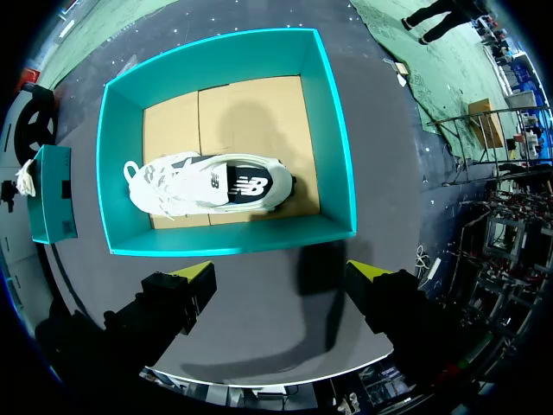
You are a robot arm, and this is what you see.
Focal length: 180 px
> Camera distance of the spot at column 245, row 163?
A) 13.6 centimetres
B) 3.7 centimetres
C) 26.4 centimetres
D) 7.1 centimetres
C) 26.4 centimetres
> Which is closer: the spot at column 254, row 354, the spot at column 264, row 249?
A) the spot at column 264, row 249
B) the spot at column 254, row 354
A) the spot at column 264, row 249
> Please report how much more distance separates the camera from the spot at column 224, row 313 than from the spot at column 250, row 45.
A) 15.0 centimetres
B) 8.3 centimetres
A) 15.0 centimetres
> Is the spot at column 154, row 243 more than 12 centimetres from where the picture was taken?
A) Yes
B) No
A) Yes
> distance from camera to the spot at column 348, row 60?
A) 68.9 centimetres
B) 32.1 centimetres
B) 32.1 centimetres
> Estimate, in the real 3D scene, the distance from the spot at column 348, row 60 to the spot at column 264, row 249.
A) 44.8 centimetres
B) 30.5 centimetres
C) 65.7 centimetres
A) 44.8 centimetres
